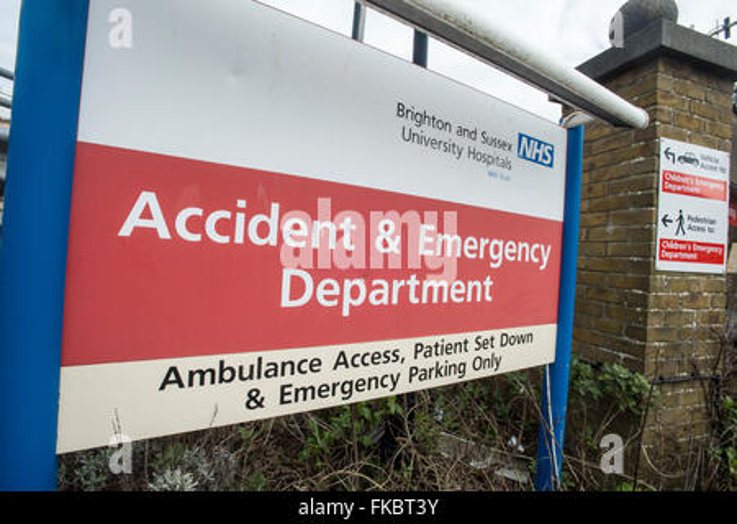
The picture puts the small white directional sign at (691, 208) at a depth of 198 cm.
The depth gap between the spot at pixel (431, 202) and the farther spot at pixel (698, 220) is 75 cm.
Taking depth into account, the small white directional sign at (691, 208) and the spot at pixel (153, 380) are 230 cm apart.
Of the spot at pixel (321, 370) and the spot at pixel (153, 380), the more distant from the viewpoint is the spot at pixel (321, 370).
